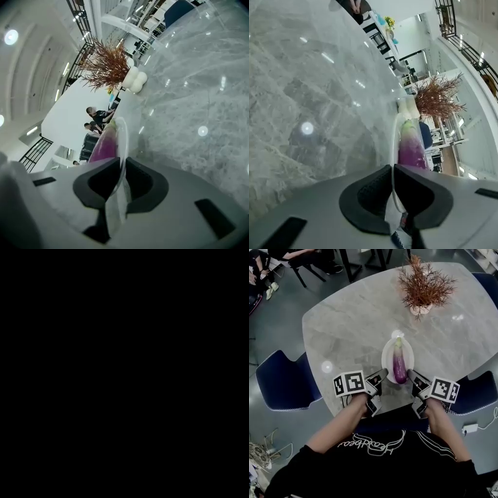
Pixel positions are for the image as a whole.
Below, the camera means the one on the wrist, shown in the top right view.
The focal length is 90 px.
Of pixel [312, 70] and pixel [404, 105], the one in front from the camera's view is pixel [312, 70].
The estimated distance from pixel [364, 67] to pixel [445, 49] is 4.35m.
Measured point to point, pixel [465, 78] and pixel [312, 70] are 3.37m apart.
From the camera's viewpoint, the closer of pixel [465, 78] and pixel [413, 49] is pixel [465, 78].
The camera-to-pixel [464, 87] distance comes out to 2.17m.
